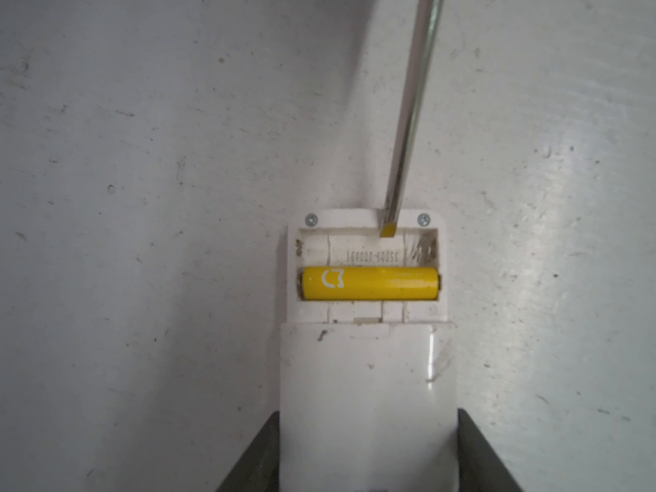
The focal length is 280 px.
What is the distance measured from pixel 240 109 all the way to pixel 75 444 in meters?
0.15

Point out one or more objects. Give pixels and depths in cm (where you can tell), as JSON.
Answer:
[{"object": "screwdriver", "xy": [408, 114]}, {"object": "table", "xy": [107, 213], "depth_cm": 12.7}, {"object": "white remote", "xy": [366, 375], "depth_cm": 8.1}]

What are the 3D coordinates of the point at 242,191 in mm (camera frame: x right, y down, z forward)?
(-33, -19, 115)

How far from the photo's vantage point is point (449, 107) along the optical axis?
0.10 metres

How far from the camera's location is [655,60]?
8.6 centimetres

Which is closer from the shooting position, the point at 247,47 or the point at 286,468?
the point at 286,468

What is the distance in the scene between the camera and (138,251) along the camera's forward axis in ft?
0.40

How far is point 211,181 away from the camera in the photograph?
0.12 metres

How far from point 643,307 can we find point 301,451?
0.12 m

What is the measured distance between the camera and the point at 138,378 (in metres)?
0.12

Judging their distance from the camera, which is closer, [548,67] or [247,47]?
[548,67]

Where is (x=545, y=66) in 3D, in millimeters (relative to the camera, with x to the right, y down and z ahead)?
(76, -59, 93)

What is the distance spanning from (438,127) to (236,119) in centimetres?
7.8

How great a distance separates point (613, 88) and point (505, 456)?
0.409 ft

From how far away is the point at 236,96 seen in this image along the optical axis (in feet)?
0.39

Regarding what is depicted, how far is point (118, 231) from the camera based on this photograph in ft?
0.41

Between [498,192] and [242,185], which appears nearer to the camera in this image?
[498,192]

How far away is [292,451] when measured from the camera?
3.23 inches
